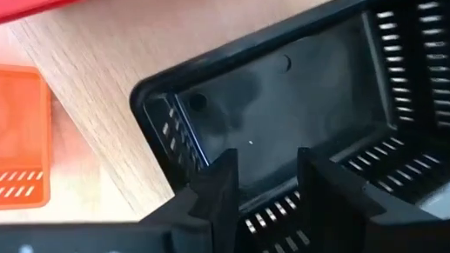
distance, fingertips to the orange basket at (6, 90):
26 cm
